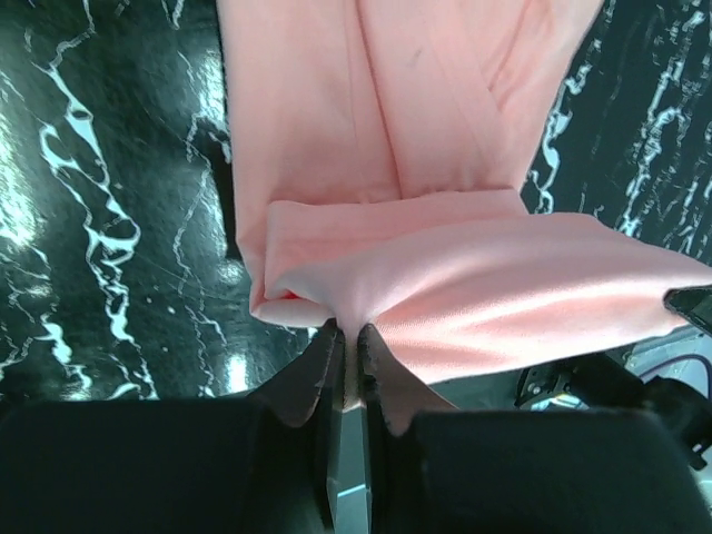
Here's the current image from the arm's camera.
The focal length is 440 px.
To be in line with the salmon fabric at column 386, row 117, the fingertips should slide 1.9 cm to the right.
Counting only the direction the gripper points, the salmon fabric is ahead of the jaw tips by 16.4 cm.
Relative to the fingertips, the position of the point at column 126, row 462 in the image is lower.
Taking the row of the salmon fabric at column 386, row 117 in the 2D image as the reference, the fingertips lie below it.
